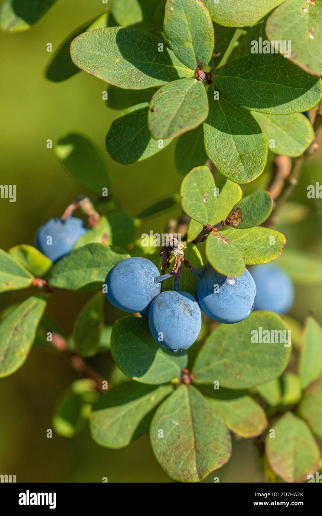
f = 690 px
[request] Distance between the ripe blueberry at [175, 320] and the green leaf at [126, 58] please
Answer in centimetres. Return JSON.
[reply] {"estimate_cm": 3.7}
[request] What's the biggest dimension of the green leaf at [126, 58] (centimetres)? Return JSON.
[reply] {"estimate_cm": 1.7}
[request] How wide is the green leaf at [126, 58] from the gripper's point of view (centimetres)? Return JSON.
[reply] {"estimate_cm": 0.8}
